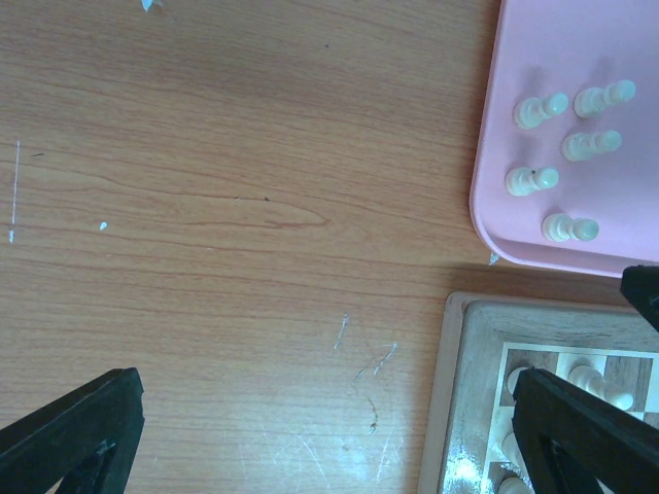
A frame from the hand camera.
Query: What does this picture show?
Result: A black gripper is above a scratched wooden tabletop with a pink tray holding white game pieces and part of a chessboard on the right side.
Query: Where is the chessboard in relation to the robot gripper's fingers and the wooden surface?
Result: The chessboard is on the wooden surface, partly behind the right gripper finger.
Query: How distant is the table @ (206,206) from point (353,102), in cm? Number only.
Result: 9.1
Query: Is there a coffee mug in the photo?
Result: No, there isn't.
